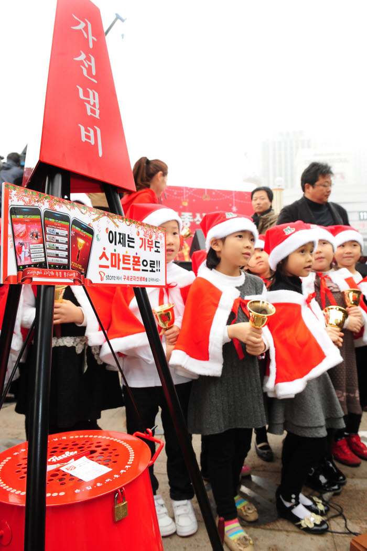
In this image, the depth of the white sneaker @ (163, 517) is roughly 1.54 meters.
In this image, the depth of the child wearing santa hat @ (148, 371) is roughly 1.55 meters.
In this image, the depth of the man wearing glasses @ (315, 200) is roughly 2.44 meters.
